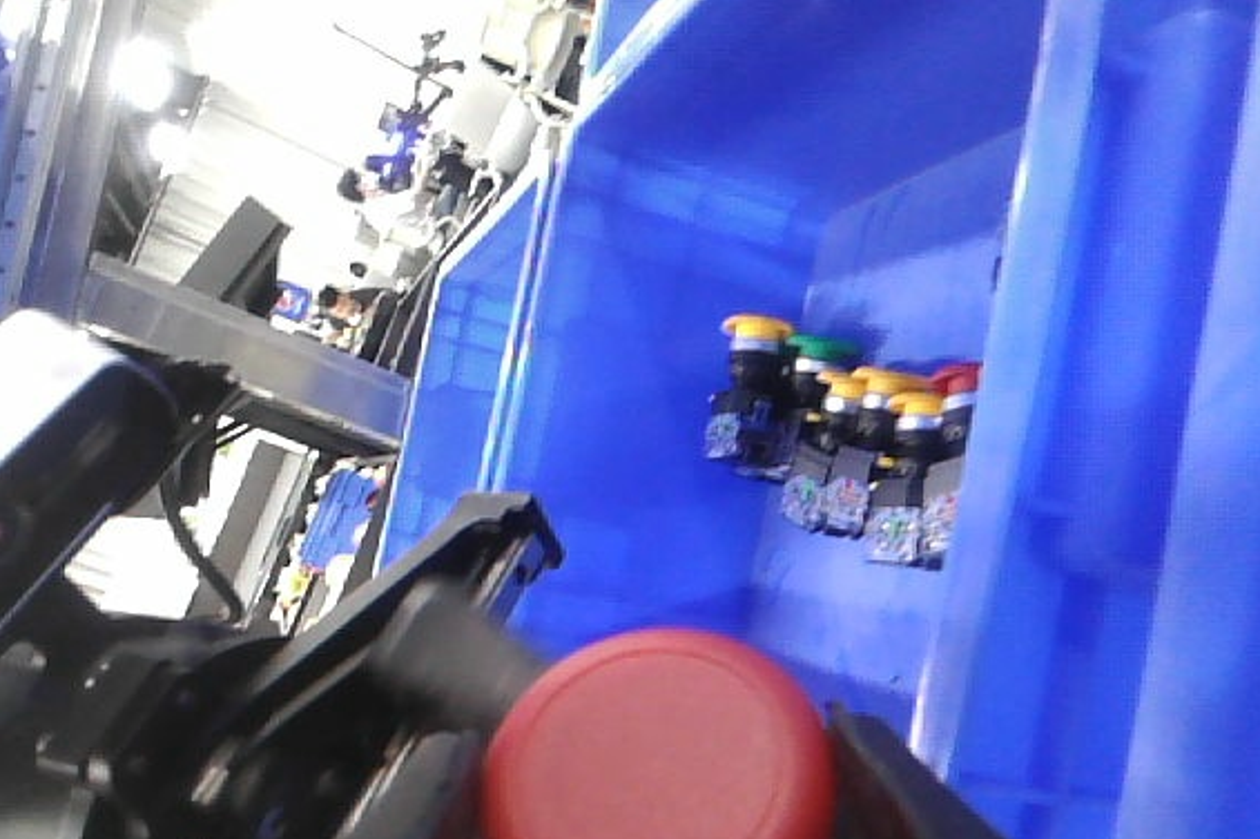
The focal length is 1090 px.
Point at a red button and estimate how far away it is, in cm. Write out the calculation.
Position in the image: (661, 793)
Edges: (482, 799), (832, 799)
Size in pixels = 832 − 482 = 350 px
Actual size ≈ 3.3 cm
Depth = focal length × actual size ÷ size in pixels = 1090 × 3.3 ÷ 350 = 10.3 cm
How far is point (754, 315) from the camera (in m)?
0.607
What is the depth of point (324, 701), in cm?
18.3
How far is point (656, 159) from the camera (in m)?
0.598
